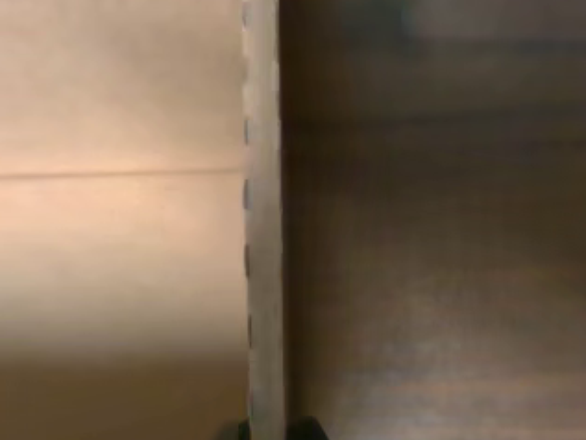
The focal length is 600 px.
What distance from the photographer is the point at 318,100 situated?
0.680 feet

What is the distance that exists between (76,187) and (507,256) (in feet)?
0.476

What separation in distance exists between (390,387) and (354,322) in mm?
23

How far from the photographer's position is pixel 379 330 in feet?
0.626

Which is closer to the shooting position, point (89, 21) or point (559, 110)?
point (89, 21)

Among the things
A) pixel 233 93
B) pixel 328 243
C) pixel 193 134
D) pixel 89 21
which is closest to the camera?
pixel 89 21

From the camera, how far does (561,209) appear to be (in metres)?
0.189

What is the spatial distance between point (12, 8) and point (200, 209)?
0.313ft

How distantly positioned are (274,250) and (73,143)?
0.119m

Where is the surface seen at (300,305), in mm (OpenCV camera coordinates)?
(2, 28, 196)

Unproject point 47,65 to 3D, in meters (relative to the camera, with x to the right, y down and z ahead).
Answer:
(-0.058, -0.036, 0.141)

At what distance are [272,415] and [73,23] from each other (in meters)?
0.091

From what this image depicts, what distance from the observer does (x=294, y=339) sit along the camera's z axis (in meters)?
0.194

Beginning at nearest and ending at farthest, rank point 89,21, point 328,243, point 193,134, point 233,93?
point 89,21 → point 233,93 → point 193,134 → point 328,243

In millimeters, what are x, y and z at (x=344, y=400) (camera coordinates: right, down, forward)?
(16, 57, 188)

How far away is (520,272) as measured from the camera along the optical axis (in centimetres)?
18.7

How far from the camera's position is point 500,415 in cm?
18.1

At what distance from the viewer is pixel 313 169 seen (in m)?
0.203

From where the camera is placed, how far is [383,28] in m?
0.208

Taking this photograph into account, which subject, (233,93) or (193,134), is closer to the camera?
(233,93)

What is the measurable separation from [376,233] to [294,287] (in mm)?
32

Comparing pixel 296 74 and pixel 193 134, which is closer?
pixel 193 134

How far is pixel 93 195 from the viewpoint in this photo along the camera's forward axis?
0.207 m
